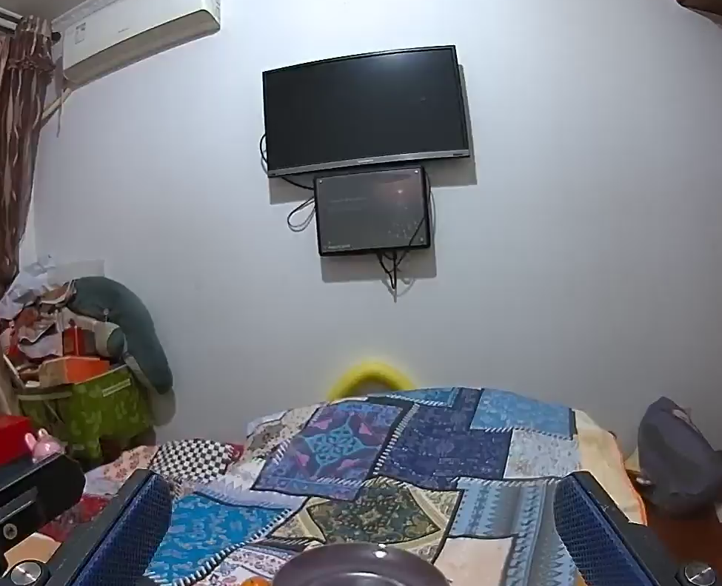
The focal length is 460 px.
Q1. Who's closer to the camera, point (181, 105) or point (720, 524)?
A1. Point (720, 524) is nearer.

Q2. Report the depth value at point (492, 78).
A2. I'd say 153 centimeters.

Q3. For this image, is point (614, 280) less than 100 centimeters away from the camera?
A3. no

Q4. Where along the depth axis is point (257, 44), counting from the camera?
A4. 167 centimeters.

Q5. Give me the range from the camera to point (126, 436).
A5. Close to 159 centimeters.

Q6. What distance separates point (393, 182) from the camera?
A6. Point (393, 182) sits about 154 centimeters away.

